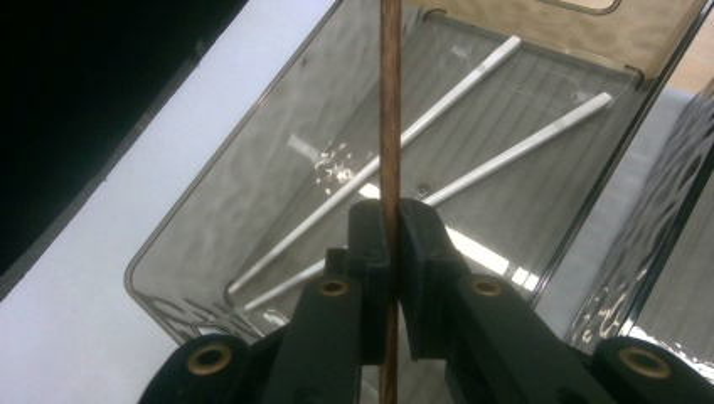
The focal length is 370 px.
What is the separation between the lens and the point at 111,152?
1.18 metres

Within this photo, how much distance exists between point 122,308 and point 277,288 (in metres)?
0.12

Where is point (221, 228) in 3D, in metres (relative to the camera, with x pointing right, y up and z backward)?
(-0.078, -0.015, -0.210)

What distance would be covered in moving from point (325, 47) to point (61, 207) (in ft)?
4.35

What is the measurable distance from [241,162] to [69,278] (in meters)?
0.19

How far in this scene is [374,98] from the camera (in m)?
0.26

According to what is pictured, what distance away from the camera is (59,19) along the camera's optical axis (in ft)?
2.88

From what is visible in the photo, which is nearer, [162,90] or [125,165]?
[125,165]

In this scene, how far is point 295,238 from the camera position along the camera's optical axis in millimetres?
235

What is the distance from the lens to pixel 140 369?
0.24m

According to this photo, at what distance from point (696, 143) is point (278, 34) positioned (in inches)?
11.23

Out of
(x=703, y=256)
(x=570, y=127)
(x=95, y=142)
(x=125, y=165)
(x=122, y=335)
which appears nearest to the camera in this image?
(x=703, y=256)

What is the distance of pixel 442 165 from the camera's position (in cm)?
22.8

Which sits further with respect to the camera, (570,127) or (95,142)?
(95,142)

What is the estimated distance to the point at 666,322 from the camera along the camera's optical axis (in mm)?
172

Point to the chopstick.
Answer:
(389,101)

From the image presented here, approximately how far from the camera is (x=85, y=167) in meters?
1.15

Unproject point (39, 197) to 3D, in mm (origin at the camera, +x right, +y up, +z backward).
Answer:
(-949, 13, -1087)
